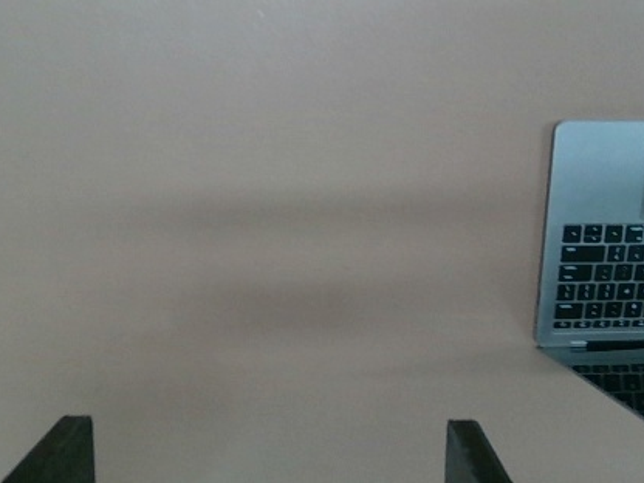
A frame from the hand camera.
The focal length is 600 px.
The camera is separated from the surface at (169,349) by 54.7 centimetres.
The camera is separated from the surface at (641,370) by 55.4 centimetres.
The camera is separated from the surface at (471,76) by 49.6 centimetres.
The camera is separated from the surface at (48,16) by 46.0 centimetres.
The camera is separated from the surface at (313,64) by 48.4 centimetres.
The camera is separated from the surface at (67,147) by 49.0 centimetres.
